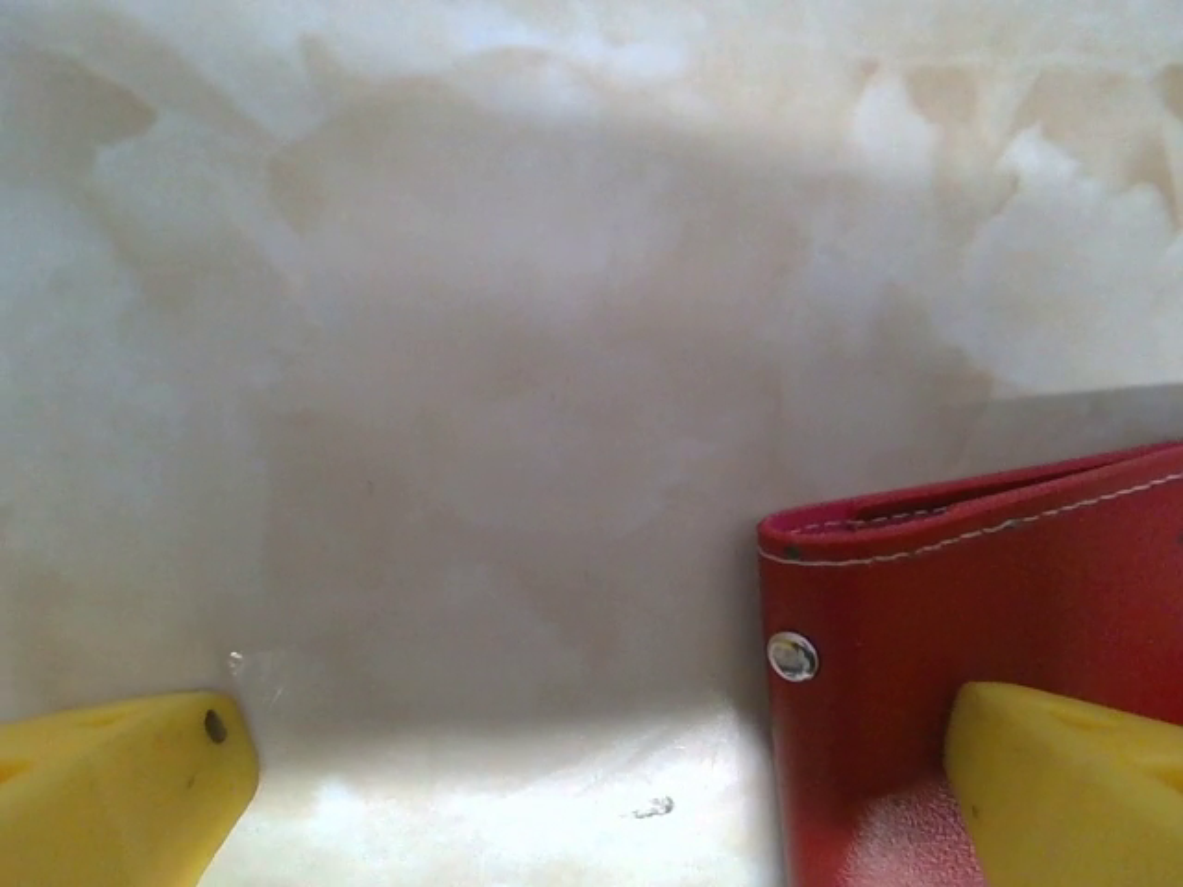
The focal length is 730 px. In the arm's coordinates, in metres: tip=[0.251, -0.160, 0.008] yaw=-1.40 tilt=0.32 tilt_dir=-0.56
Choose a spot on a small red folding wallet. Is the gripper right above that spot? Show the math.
Small red folding wallet: pixel (1037, 577)
Where the gripper would land: (582, 706)
Offset right in the picture ≈ 0.058 m
Offset up in the picture ≈ 0.017 m
Picture right, in the arm's axes = (cos(yaw), sin(yaw)) = (cos(-1.40), sin(-1.40)) = (0.170, -0.985)
Picture up, in the arm's axes = (-sin(yaw), cos(yaw)) = (0.985, 0.170)
Move = offset right × picture right + offset up × picture up = 0.058 × (0.170, -0.985) + 0.017 × (0.985, 0.170) = (0.027, -0.054) m
Target = tip + move = (0.251, -0.160) + (0.027, -0.054) = (0.278, -0.214) m
Distance to move = √(0.027² + (-0.054)²) = 0.060 m
Lined up (within 0.02 m)? 0.060 ≥ 0.02, so no
